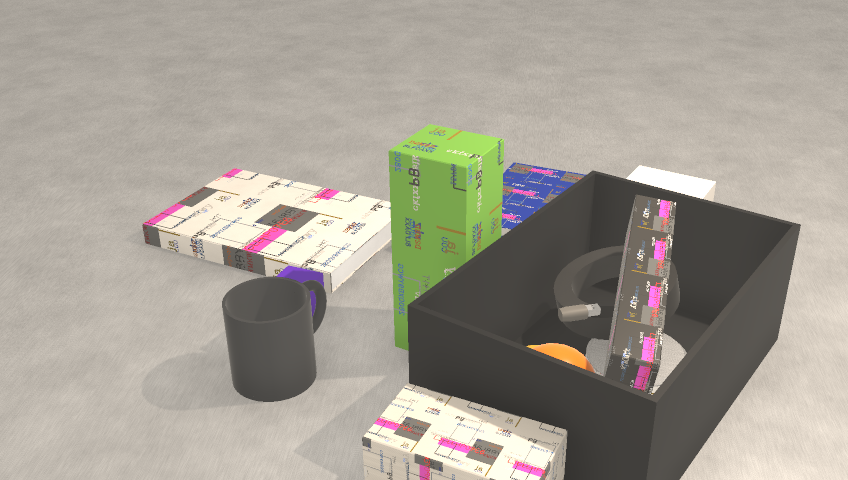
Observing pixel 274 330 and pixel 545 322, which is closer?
pixel 274 330

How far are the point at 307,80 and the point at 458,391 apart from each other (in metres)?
0.931

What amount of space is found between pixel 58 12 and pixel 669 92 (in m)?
1.257

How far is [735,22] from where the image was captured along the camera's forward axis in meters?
1.800

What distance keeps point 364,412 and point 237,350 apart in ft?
0.386

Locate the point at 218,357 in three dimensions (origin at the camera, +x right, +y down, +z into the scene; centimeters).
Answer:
(-18.7, 10.7, 84.9)

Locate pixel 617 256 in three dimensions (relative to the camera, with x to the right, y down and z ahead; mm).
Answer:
(178, 15, 857)

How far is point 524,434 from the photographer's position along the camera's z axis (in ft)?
2.104

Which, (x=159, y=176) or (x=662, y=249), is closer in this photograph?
(x=662, y=249)

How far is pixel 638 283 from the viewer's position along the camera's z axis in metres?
0.731

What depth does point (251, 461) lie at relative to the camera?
2.383ft

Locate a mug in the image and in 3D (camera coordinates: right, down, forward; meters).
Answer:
[273, 345], at (-0.124, 0.087, 0.764)

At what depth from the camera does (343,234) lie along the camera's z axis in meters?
1.003

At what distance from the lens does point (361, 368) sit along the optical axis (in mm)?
831

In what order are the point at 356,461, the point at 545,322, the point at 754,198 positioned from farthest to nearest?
the point at 754,198 → the point at 545,322 → the point at 356,461

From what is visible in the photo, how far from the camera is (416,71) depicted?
1.562 meters

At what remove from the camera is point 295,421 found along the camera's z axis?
30.24 inches

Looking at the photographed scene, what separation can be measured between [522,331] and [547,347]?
0.138 metres
